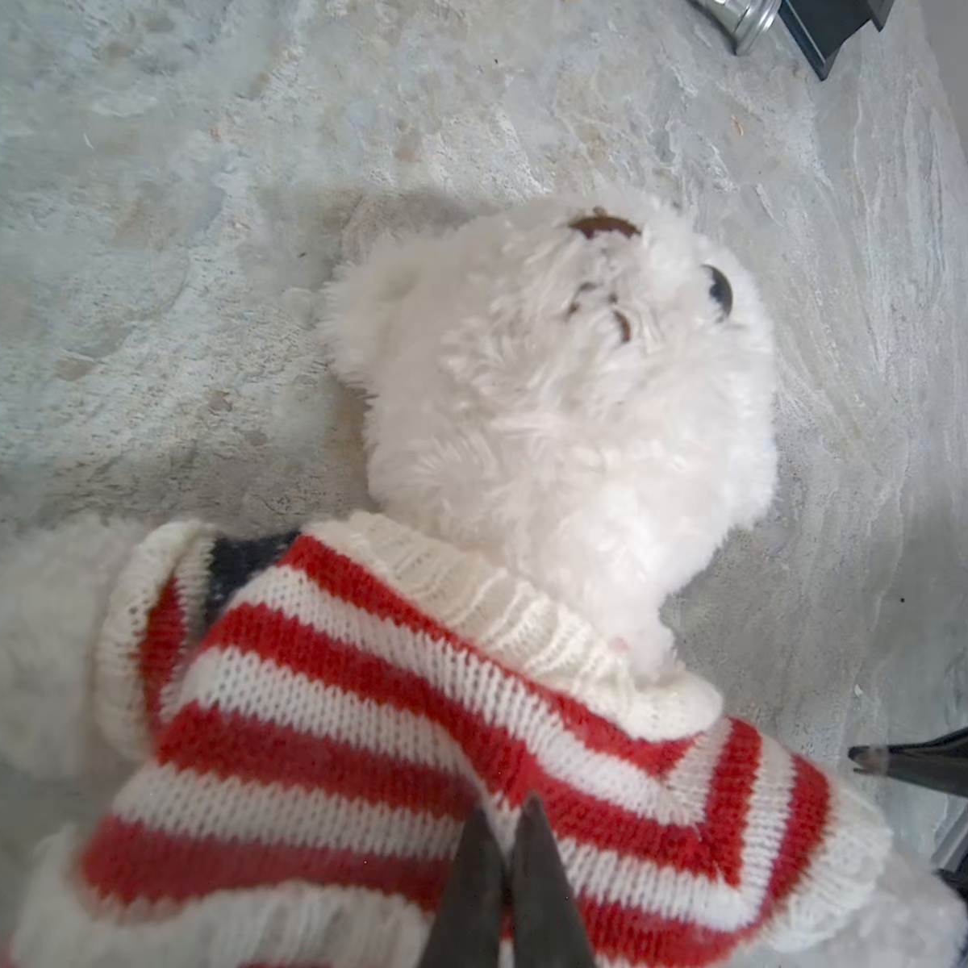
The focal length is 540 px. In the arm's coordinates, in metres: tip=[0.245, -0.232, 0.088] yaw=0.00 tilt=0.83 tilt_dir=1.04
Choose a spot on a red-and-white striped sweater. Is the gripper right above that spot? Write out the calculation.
Red-and-white striped sweater: pixel (394, 696)
Where the gripper would land: (367, 752)
Offset right in the picture: about -0.017 m (measured in the arm's xy plane; from this camera angle, the point appears right of the landing spot)
Offset up in the picture: about 0.021 m
Picture right, in the arm's axes = (cos(yaw), sin(yaw)) = (cos(0.00), sin(0.00)) = (1.000, 0.000)
Picture up, in the arm's axes = (-sin(yaw), cos(yaw)) = (0.000, 1.000)
Move = offset right * picture right + offset up * picture up = -0.017 * (1.000, 0.000) + 0.021 * (0.000, 1.000) = (-0.017, 0.021) m
Goal = tip + move = (0.245, -0.232) + (-0.017, 0.021) = (0.228, -0.211) m
Length of the move = sqrt((-0.017)^2 + 0.021^2) = 0.027 m
Lined up (within 0.02 m)? 0.027 >= 0.02, so no
